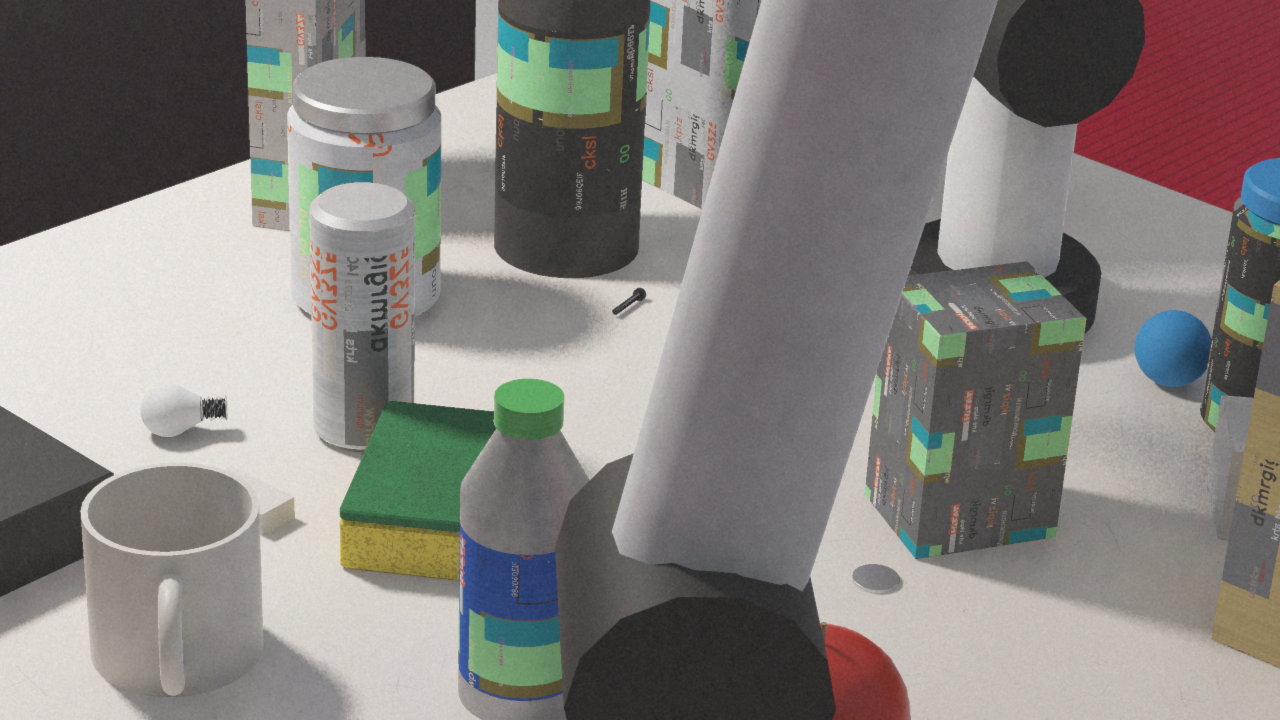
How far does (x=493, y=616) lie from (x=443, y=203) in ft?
1.785

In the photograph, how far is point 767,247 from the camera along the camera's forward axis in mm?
867

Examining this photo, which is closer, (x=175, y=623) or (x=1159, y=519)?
(x=175, y=623)

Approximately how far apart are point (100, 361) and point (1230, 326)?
24.06 inches

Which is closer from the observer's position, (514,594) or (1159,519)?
(514,594)

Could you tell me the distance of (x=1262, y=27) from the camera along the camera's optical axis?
13.345 ft

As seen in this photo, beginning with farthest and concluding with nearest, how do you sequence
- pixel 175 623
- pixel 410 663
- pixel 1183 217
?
pixel 1183 217, pixel 410 663, pixel 175 623

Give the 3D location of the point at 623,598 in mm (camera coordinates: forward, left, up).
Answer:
(918, 6, -83)

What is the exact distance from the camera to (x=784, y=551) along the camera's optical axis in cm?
92.2

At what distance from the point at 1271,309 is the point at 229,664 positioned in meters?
0.492

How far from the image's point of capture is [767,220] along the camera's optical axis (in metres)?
0.863

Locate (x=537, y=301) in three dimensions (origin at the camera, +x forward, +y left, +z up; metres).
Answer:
(1.537, 0.060, 0.034)

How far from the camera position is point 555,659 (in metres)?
1.162

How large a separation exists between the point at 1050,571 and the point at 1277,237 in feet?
0.703

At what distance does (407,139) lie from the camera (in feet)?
4.747

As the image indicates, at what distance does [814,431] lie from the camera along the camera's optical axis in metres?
0.898

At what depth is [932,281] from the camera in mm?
1301
